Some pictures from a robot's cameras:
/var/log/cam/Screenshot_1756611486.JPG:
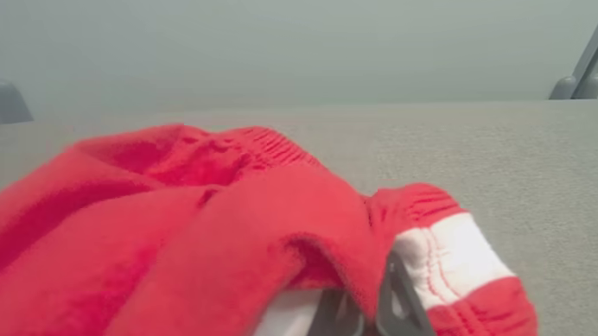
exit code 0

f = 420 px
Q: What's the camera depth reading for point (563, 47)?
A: 73.8 cm
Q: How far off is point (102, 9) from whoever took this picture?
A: 65.3 cm
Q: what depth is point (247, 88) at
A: 74.8 cm
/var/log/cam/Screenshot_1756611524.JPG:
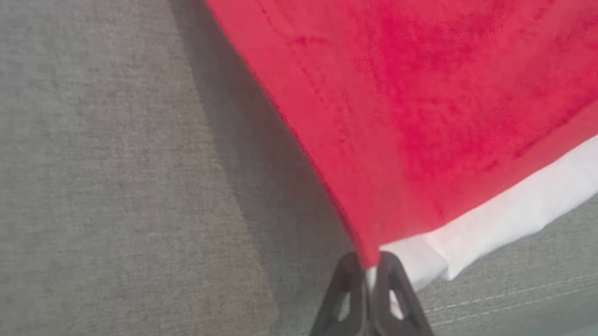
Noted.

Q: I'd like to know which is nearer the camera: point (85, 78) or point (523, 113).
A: Point (85, 78)
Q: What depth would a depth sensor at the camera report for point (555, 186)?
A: 16.1 cm
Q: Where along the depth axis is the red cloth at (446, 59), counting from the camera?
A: 16.7 cm
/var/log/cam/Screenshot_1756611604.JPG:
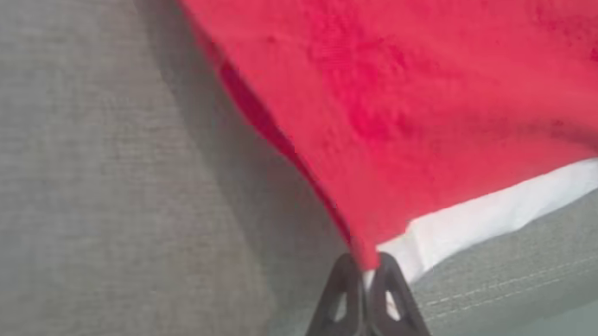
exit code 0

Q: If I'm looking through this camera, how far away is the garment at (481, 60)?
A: 15.4 cm
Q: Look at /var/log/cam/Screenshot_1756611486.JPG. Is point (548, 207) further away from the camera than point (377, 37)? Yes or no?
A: No
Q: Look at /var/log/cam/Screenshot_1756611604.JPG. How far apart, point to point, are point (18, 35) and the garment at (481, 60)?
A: 14.0 cm
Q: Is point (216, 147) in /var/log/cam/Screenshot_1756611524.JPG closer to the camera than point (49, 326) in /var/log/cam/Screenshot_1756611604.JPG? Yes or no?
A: No
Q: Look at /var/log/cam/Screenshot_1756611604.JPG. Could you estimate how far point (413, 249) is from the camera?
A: 13.2 cm
